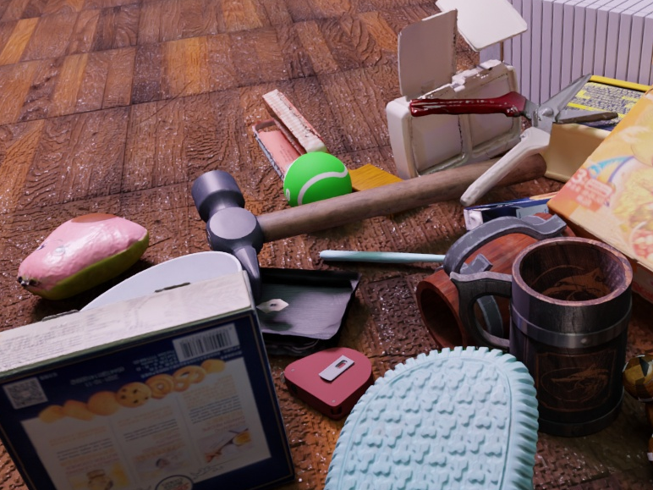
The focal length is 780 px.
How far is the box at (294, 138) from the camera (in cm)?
85.5
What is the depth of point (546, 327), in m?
0.47
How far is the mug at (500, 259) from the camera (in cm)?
57.0
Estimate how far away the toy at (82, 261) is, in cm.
68.2
